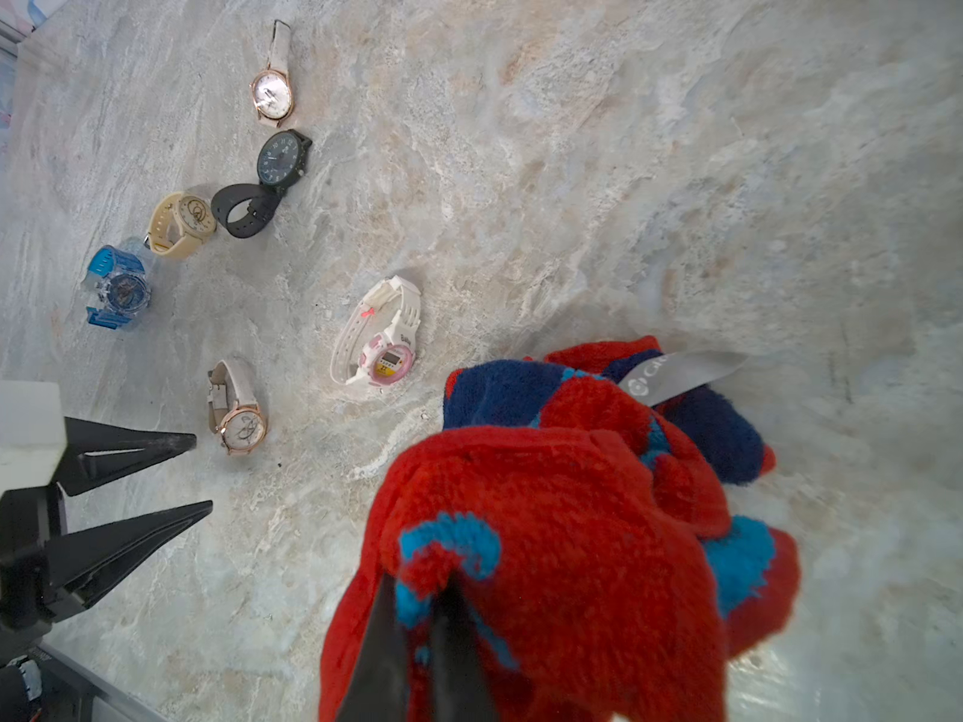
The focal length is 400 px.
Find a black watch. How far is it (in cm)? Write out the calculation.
Position in the image: (284, 151)
Edges: (268, 187), (298, 133)
Span in pixels = sqrt((298 - 268)^2 + (187 - 133)^2) = 62 px
Actual span ≈ 4.2 cm
Distance from the camera = focal length * actual span / span in pixels = 400 * 4.2 / 62 = 27.1 cm
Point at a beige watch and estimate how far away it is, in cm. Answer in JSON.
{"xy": [184, 227], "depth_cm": 31.6}
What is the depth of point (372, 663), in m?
0.066
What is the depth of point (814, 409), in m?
0.159
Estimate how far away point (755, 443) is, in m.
0.151
